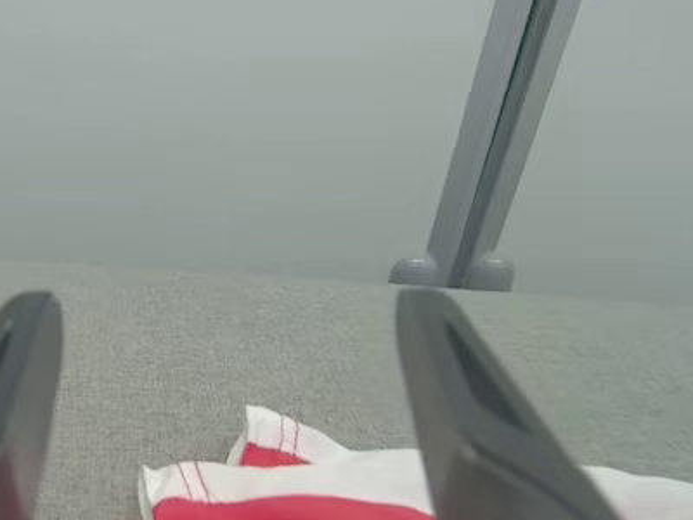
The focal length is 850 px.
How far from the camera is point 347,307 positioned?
38.2 centimetres

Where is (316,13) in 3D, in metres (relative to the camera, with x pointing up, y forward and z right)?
(0.179, 0.616, -0.022)

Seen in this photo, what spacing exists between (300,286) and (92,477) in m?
0.166

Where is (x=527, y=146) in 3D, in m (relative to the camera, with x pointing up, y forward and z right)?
(0.093, 0.715, 0.147)

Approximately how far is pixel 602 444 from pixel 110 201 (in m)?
0.443

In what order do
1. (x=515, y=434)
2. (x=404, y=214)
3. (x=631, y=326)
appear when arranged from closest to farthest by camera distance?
(x=515, y=434) → (x=631, y=326) → (x=404, y=214)

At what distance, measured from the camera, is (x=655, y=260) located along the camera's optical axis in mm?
794

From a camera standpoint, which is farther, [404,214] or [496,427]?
[404,214]

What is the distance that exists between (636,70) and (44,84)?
0.460m

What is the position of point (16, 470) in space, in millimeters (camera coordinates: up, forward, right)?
(-20, 78, -31)

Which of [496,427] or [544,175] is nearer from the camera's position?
[496,427]

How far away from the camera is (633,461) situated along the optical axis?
0.308 m

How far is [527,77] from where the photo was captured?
27.04 inches

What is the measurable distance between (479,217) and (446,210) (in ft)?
0.119

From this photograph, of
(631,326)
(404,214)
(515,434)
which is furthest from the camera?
(404,214)

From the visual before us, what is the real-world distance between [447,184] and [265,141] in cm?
15.7

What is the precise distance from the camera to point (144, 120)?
621 millimetres

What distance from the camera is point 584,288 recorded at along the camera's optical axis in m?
0.788

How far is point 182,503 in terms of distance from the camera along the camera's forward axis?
23.0 centimetres

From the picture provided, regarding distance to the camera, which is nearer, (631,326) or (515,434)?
(515,434)

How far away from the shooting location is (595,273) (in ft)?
2.581

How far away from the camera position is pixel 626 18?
681 millimetres

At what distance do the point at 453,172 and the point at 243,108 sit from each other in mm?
182
